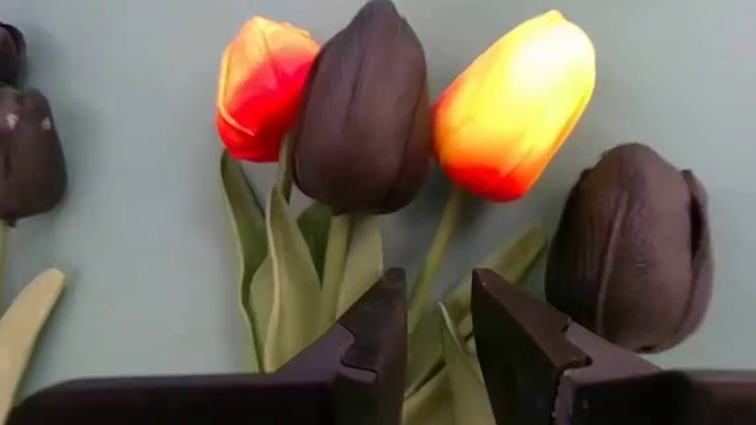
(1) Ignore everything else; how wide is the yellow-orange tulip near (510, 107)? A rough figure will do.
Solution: 27mm
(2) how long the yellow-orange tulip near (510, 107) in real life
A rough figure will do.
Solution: 44mm
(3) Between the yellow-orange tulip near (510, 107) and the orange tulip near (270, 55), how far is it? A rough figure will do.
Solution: 63mm
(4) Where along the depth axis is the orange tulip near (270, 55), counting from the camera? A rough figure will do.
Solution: 109mm
